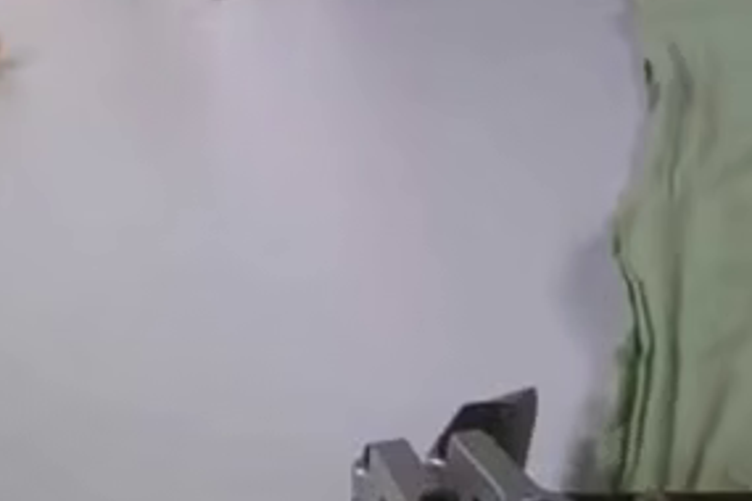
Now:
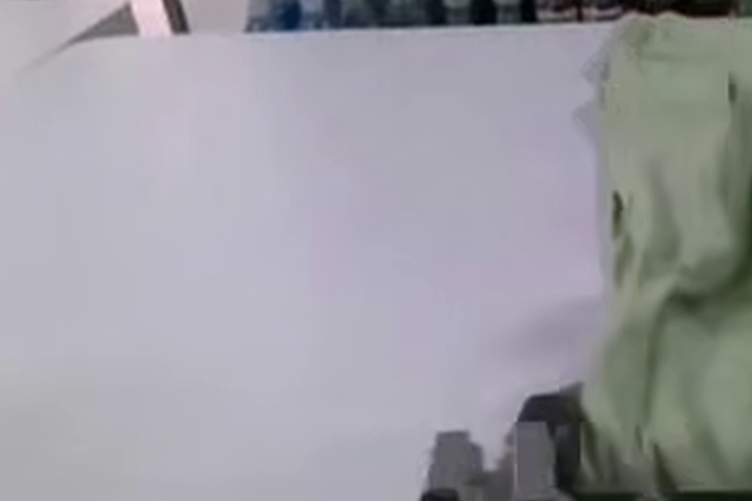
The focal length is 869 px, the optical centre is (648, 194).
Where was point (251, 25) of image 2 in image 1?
hidden
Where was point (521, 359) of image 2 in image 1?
[565, 158]
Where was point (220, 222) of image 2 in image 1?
[354, 100]
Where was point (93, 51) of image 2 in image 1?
[236, 5]
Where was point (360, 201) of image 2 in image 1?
[450, 82]
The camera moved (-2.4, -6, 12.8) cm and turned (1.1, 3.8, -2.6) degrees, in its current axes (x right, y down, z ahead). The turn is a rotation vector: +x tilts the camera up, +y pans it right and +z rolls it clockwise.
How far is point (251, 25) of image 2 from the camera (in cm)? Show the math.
Match in image 1: hidden, so can't triangulate
Depth by eye ≈ 127.6 cm
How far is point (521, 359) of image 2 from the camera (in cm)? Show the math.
Match in image 1: (565, 158)
Lens distortion: small
Corrected for the turn = (565, 158) rotated by (-1.1, -3.8, 2.6) degrees = (508, 169)
Disparity in y = 169 − 359 = -190 px
Pixels from centre = 169 − 194 = -25 px
Depth = (focal length × move down − pixels from centre × move ahead) ÷ disparity = (869 × (-6) − (-25) × 12.8) ÷ (-190) = (-5214 − (-320)) ÷ (-190) = -4894 ÷ (-190) = 25.8 cm
